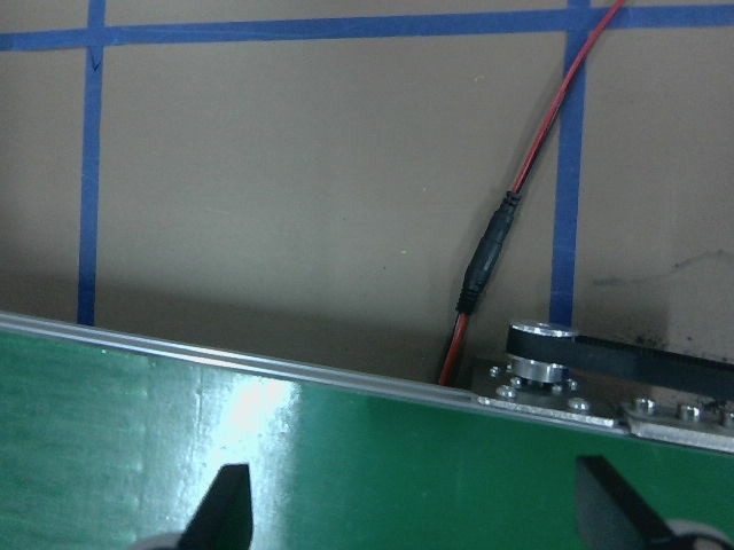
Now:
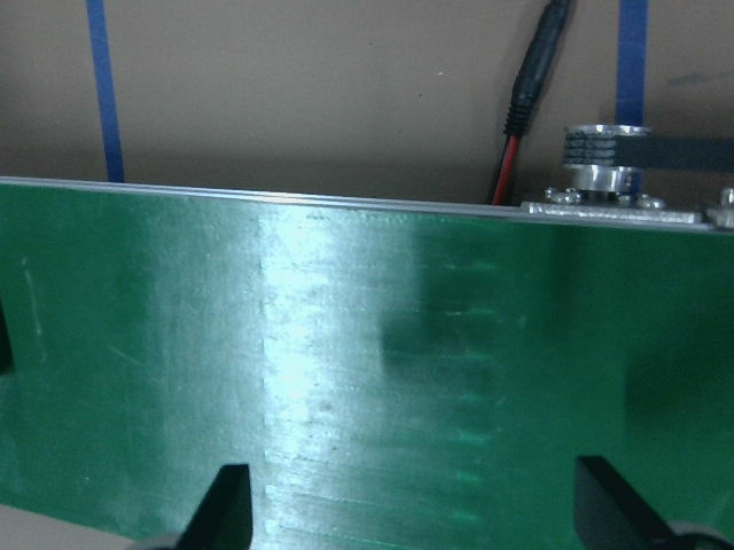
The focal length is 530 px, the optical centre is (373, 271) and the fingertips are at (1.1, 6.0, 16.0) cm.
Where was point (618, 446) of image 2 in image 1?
out of view
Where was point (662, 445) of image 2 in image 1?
out of view
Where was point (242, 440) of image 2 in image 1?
out of view
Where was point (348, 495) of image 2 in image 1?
out of view
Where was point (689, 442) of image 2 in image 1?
out of view
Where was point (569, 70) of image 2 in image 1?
[512, 263]
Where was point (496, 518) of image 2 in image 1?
out of view
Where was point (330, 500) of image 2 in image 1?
out of view
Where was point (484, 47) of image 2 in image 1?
[442, 236]
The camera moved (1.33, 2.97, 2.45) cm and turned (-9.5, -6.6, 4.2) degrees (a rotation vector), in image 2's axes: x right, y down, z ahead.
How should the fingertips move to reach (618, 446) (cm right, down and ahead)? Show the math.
Same point in image 1: out of view, so can't triangulate
Depth by eye ≈ 16.6 cm
Right of the camera = (x - centre x) · depth / focal length = (618 - 373) · 16.6 / 530 = 7.7 cm
Down from the camera = (y - centre y) · depth / focal length = (446 - 271) · 16.6 / 530 = 5.5 cm
Offset = (right, down, depth) - fingertips = (7.7, 5.5, 16.6) - (1.1, 6.0, 16.0) = (6.6, -0.5, 0.6) cm
Between the fingers? no
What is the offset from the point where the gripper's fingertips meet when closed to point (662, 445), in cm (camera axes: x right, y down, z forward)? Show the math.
Same point in image 1: out of view, so can't triangulate
Depth by eye ≈ 16.3 cm
Right of the camera = (x - centre x) · depth / focal length = (662 - 373) · 16.3 / 530 = 8.9 cm
Down from the camera = (y - centre y) · depth / focal length = (445 - 271) · 16.3 / 530 = 5.4 cm
Offset = (right, down, depth) - fingertips = (8.9, 5.4, 16.3) - (1.1, 6.0, 16.0) = (7.8, -0.6, 0.3) cm
Between the fingers? no
